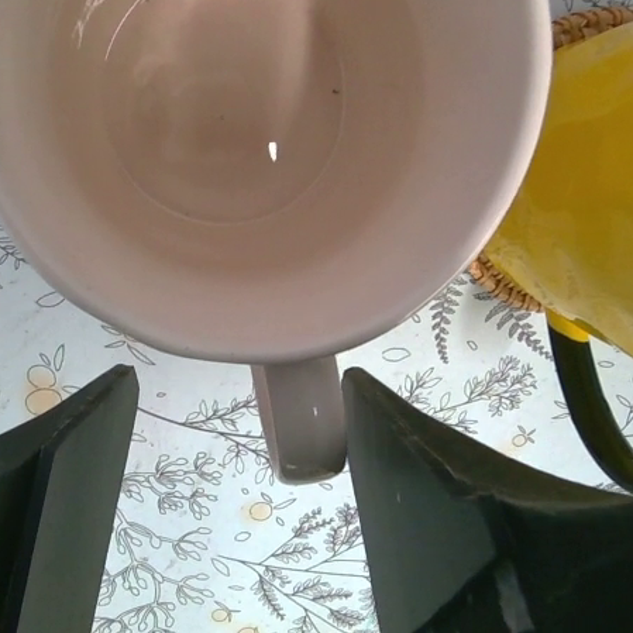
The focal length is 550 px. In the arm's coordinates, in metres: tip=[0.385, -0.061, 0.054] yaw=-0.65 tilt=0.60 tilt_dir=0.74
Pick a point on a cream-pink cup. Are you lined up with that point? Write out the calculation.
Cream-pink cup: pixel (247, 147)
Where the gripper would land if it went straight down: (223, 325)
Offset right in the image ≈ 0.007 m
Offset up in the image ≈ 0.059 m
Image right, in the arm's axes = (cos(yaw), sin(yaw)) = (cos(-0.65), sin(-0.65)) = (0.796, -0.605)
Image up, in the arm's axes = (-sin(yaw), cos(yaw)) = (0.605, 0.796)
Move = offset right × image right + offset up × image up = 0.007 × (0.796, -0.605) + 0.059 × (0.605, 0.796) = (0.041, 0.043) m
Goal = tip + move = (0.385, -0.061) + (0.041, 0.043) = (0.426, -0.018) m
Distance to move = √(0.041² + 0.043²) = 0.059 m
Lined up (within 0.02 m)? 0.059 ≥ 0.02, so no
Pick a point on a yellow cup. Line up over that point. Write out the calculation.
Yellow cup: pixel (613, 189)
Where the gripper would land if it went straight down: (223, 325)
Offset right in the image ≈ 0.073 m
Offset up in the image ≈ 0.051 m
Image right, in the arm's axes = (cos(yaw), sin(yaw)) = (cos(-0.65), sin(-0.65)) = (0.796, -0.605)
Image up, in the arm's axes = (-sin(yaw), cos(yaw)) = (0.605, 0.796)
Move = offset right × image right + offset up × image up = 0.073 × (0.796, -0.605) + 0.051 × (0.605, 0.796) = (0.089, -0.004) m
Goal = tip + move = (0.385, -0.061) + (0.089, -0.004) = (0.474, -0.065) m
Distance to move = √(0.089² + (-0.004)²) = 0.089 m
Lined up already (within 0.02 m)? 0.089 ≥ 0.02, so no
